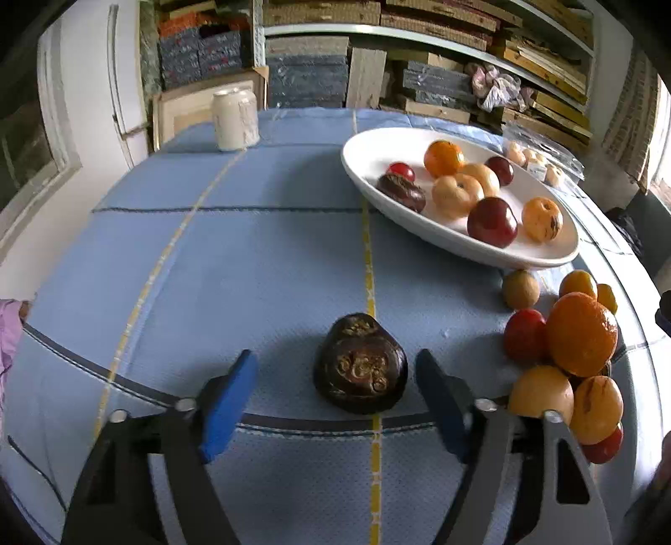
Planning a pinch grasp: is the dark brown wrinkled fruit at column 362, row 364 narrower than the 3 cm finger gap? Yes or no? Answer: no
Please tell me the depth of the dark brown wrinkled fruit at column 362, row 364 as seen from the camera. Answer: 10.3 cm
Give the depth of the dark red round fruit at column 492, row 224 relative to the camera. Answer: 15.0 cm
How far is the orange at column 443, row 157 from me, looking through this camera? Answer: 22.1 cm
